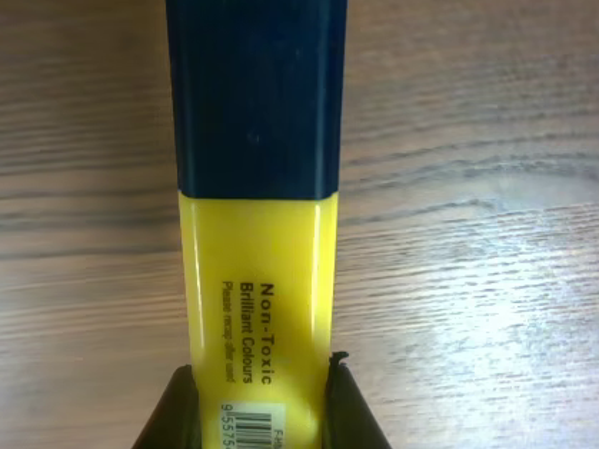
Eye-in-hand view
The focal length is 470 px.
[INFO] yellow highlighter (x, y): column 256, row 278
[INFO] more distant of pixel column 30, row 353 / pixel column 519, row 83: pixel column 30, row 353
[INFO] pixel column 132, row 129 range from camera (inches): 5
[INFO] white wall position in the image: Can't see any white wall.
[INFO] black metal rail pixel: Not visible.
